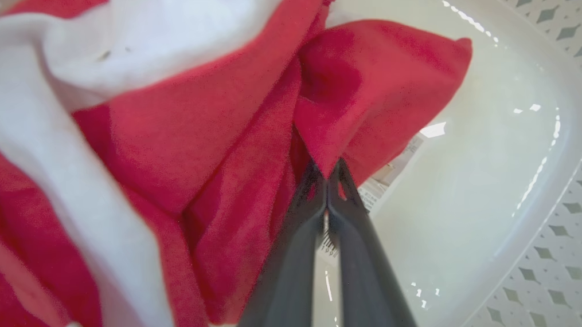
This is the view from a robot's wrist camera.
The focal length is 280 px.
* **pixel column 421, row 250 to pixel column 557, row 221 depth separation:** 1.4 inches.
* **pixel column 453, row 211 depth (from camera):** 5.5 inches.
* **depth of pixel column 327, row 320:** 5.8 inches.
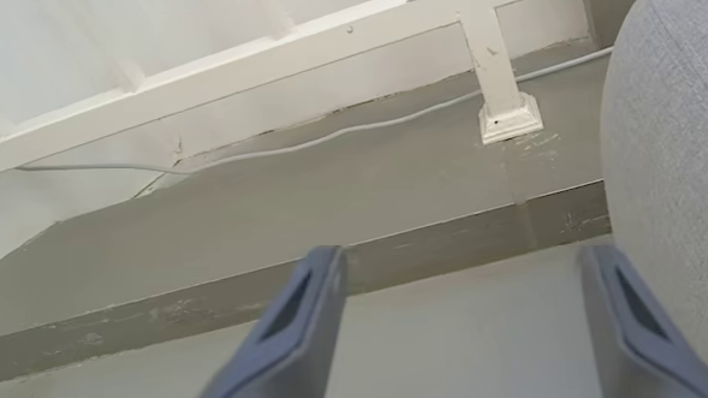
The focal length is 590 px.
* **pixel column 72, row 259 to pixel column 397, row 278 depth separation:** 8.9 inches.
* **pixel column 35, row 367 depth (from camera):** 32.3 inches.
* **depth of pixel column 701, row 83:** 8.7 inches.
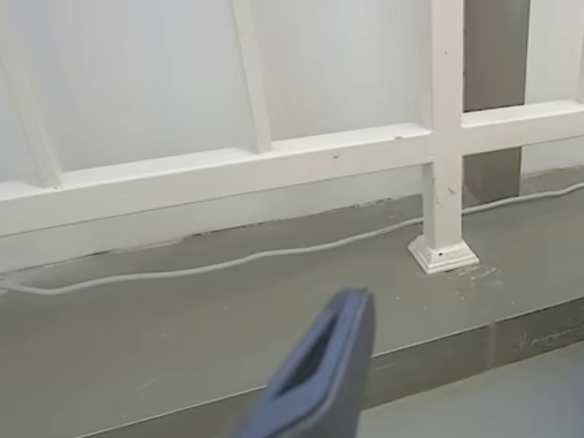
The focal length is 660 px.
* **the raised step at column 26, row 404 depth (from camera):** 27.8 inches.
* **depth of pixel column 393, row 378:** 27.9 inches.
